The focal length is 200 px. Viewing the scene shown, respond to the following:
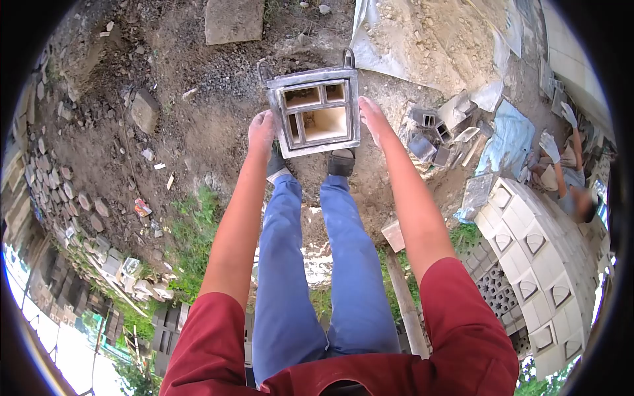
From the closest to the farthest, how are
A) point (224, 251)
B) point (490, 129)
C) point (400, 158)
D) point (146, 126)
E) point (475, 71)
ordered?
point (224, 251)
point (400, 158)
point (475, 71)
point (490, 129)
point (146, 126)

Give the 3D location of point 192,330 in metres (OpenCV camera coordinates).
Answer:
(-0.149, 0.156, 0.184)

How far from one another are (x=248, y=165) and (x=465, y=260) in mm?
1759

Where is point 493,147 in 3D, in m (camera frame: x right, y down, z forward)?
(1.078, -0.343, 0.816)

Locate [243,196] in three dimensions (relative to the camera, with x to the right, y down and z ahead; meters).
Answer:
(-0.130, -0.015, 0.367)

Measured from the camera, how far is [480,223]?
1.14m

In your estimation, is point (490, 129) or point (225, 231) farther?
point (490, 129)

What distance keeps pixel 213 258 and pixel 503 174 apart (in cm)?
164.7

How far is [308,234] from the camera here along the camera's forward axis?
1150 millimetres

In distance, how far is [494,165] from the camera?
0.87 meters

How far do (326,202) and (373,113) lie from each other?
44.8 cm

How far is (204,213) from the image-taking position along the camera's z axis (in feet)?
2.79

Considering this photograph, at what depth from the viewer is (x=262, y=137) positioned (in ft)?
1.43

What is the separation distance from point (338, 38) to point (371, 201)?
0.80 m

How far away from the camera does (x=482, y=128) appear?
69.0cm

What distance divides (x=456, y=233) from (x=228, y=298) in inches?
64.73

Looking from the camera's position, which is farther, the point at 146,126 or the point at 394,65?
the point at 146,126

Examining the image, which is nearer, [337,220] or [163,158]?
[337,220]

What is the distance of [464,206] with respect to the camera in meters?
1.11

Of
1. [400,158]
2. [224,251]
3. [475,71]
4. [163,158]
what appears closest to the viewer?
[224,251]

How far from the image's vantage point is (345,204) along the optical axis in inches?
29.78

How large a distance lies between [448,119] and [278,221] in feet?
2.80

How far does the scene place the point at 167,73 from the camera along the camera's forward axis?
0.56 meters
